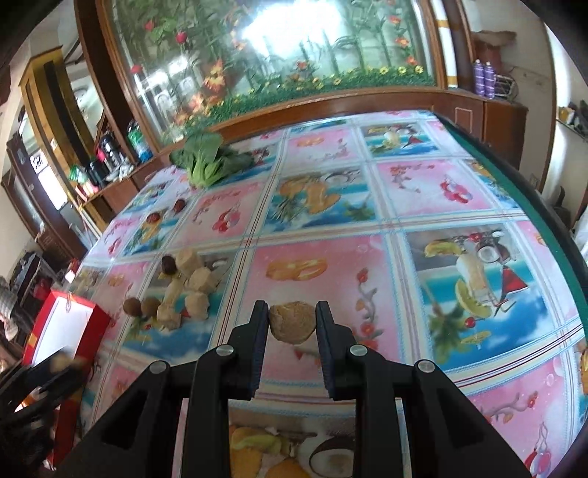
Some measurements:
1. Does the surface at (x=139, y=297) sit beyond the 40 cm mark from the camera? (yes/no)
No.
2. Of the surface at (x=206, y=121) and the surface at (x=449, y=382), which has the smaller depth? Tell me briefly.
Should be the surface at (x=449, y=382).
3. So how far away from us is the surface at (x=366, y=305) in this picture? No need to be exact. Answer in a sentence.
It's 16 cm away.
4. distance from camera to the surface at (x=316, y=431)? No need to be exact. Tell me briefly.
Roughly 10 cm from the viewpoint.
